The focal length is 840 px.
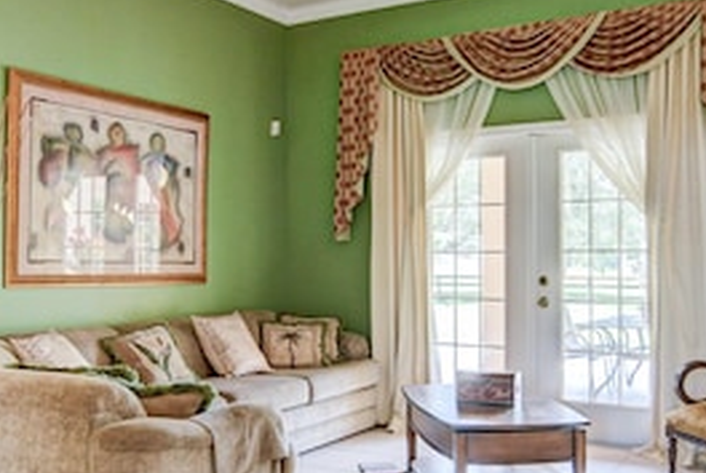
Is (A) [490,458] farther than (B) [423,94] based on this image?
No

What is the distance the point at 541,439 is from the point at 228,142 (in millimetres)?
3293

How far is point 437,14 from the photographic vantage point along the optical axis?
6.03 metres

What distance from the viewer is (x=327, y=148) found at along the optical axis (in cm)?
646

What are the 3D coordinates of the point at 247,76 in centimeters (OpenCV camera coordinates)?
(-79, -119, 627)

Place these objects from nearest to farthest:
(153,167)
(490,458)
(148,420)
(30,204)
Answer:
(148,420), (490,458), (30,204), (153,167)

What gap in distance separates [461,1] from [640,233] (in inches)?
80.0

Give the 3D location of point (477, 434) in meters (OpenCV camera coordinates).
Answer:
(0.55, 0.88, 3.75)

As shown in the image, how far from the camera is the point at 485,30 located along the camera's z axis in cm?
579

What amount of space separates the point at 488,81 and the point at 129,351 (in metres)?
2.94

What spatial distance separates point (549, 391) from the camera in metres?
5.63

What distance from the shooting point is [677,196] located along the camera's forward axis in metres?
5.10

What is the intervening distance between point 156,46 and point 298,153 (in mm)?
1552

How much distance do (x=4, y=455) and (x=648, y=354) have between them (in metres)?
3.87

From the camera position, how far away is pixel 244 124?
6233mm

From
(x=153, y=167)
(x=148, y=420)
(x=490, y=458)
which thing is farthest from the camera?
(x=153, y=167)

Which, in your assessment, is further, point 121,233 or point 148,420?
point 121,233

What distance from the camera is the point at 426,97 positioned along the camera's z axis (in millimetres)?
5954

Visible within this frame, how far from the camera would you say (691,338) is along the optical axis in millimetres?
5052

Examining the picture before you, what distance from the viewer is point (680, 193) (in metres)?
5.09

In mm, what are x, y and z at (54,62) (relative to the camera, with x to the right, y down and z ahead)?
(-1682, -980, 4743)

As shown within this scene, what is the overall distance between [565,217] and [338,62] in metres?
2.12

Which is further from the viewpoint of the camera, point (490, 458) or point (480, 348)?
point (480, 348)
